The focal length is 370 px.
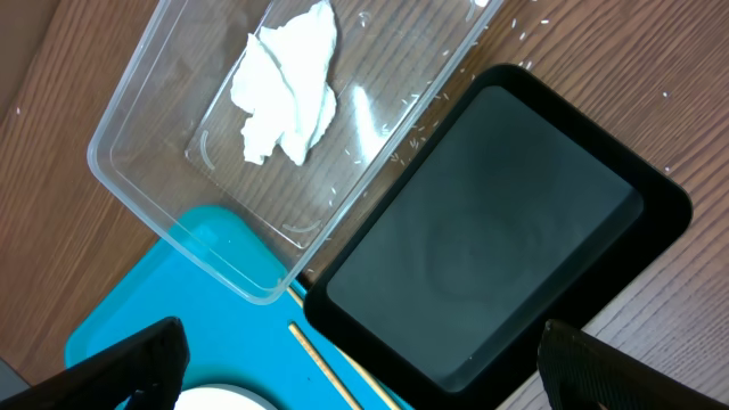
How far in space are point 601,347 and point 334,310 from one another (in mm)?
305

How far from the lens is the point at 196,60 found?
0.34 meters

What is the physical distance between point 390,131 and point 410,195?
0.06 metres

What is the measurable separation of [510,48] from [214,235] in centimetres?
31.4

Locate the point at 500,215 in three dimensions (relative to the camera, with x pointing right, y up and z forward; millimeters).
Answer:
(121, -10, 320)

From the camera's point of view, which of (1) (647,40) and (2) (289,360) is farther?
(2) (289,360)

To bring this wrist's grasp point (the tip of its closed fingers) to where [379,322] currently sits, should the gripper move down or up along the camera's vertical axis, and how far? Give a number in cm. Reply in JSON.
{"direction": "down", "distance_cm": 8.0}

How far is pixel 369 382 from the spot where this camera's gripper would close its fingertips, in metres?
0.31

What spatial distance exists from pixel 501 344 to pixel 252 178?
0.28 metres

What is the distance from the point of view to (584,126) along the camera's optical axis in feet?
0.95

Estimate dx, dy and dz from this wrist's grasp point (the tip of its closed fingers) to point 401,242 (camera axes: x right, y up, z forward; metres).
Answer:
(0.037, 0.000, 0.245)

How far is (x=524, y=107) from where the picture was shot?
0.30 m

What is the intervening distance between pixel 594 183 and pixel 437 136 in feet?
0.44

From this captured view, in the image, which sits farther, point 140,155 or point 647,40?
point 140,155

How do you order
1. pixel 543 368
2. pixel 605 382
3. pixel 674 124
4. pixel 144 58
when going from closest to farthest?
1. pixel 605 382
2. pixel 543 368
3. pixel 144 58
4. pixel 674 124

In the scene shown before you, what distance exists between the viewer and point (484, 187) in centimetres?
31.8

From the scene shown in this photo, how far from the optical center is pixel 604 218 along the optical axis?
30.6 centimetres

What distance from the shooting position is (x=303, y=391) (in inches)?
15.21

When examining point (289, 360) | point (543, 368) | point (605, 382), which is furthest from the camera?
point (289, 360)

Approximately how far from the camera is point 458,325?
1.126 feet

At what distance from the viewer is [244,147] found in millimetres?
356

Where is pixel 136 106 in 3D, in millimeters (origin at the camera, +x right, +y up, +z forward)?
(-173, 75, 281)

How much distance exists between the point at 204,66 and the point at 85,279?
283 millimetres

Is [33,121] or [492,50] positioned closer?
[492,50]

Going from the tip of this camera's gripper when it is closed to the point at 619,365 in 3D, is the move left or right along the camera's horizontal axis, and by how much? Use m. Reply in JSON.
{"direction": "right", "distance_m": 0.048}

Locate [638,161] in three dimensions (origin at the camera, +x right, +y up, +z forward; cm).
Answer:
(21.3, 3.3, 28.1)

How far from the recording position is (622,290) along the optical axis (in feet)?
0.97
